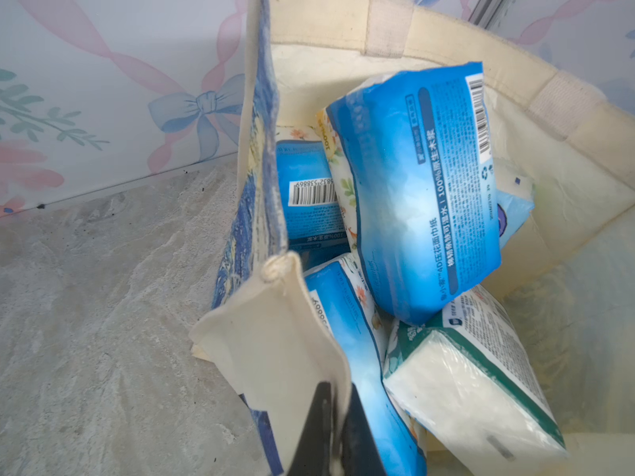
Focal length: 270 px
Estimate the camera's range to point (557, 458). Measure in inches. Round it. 5 inches
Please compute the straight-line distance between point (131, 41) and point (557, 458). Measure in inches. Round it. 18 inches
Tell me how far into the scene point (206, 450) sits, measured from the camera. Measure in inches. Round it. 11 inches
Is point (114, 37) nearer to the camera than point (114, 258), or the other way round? point (114, 37)
